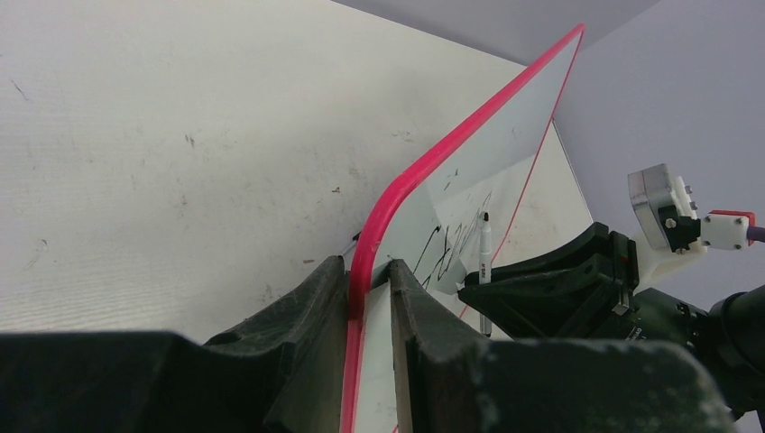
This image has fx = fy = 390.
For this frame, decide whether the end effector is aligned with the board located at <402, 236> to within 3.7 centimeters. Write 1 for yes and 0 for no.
1

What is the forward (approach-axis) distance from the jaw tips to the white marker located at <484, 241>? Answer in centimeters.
around 10.6 centimeters

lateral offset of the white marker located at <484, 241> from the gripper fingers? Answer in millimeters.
88 millimeters right

